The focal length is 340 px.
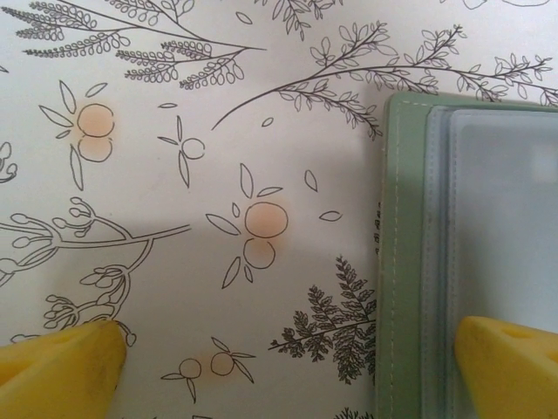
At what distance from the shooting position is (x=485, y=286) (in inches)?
3.77

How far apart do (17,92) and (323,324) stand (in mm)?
112

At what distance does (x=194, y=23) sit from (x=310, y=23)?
3.6 cm

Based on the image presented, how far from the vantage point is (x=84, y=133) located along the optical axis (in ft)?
0.324

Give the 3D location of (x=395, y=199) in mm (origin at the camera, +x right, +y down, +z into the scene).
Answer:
(32, -3, 96)

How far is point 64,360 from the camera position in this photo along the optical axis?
0.072m

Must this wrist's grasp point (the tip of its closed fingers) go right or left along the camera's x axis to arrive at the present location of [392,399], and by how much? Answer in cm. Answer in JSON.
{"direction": "right", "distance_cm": 3.0}

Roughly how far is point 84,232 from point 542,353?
0.116 meters

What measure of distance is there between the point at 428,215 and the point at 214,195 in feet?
0.202

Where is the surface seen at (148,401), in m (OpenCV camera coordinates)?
(-0.038, 0.054, 0.095)

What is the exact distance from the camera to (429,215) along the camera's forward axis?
0.311 feet

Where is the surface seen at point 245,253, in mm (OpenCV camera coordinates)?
(-11, 13, 100)

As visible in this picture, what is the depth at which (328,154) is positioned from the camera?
0.344ft

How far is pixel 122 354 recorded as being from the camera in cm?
9.5

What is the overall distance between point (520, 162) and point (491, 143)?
0.035 ft

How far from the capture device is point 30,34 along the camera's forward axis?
9.9 cm

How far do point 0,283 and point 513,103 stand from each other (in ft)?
0.546

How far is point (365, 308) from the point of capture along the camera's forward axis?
103 millimetres

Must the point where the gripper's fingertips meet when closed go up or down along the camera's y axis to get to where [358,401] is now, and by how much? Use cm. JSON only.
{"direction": "down", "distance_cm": 2.3}

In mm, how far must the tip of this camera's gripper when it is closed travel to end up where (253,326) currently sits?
12

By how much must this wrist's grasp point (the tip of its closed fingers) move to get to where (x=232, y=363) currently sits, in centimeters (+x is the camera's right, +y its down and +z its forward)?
(-1.6, 1.0, 0.4)

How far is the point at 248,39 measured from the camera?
0.105 metres
